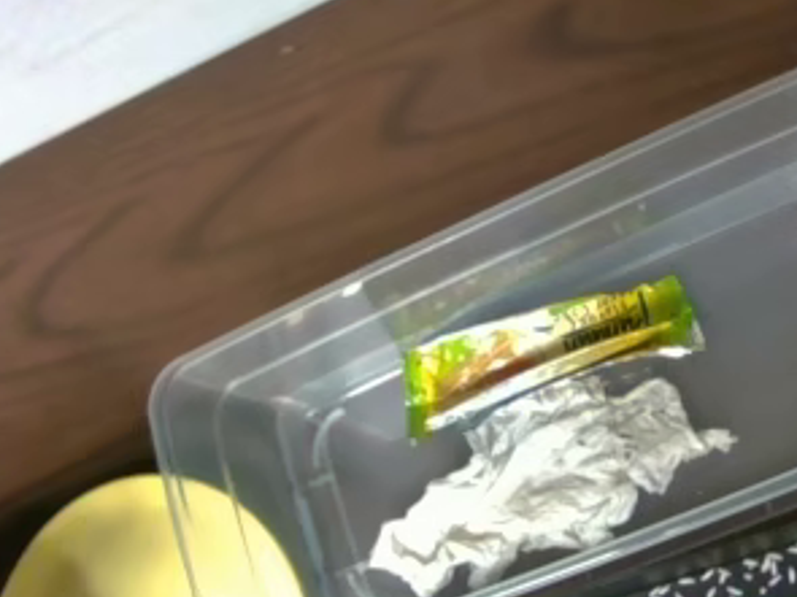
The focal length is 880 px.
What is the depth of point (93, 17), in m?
0.453
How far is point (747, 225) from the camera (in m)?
0.398
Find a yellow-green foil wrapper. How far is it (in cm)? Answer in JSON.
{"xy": [493, 360], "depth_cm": 39.4}
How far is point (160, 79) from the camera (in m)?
0.511
